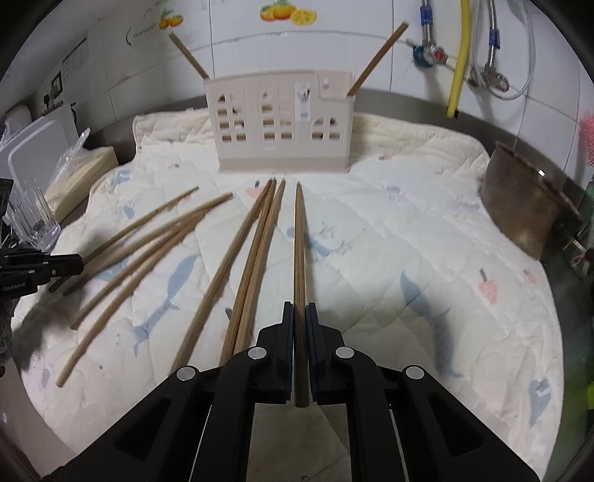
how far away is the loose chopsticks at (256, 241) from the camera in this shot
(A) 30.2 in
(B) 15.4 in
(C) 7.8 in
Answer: (C) 7.8 in
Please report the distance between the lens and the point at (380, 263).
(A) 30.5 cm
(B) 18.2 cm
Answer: (B) 18.2 cm
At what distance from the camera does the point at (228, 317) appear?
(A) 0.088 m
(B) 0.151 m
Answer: (B) 0.151 m
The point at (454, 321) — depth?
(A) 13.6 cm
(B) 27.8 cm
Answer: (A) 13.6 cm
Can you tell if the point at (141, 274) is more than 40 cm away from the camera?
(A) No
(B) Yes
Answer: (A) No
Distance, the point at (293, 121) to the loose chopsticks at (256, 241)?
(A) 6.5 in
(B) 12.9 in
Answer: (A) 6.5 in
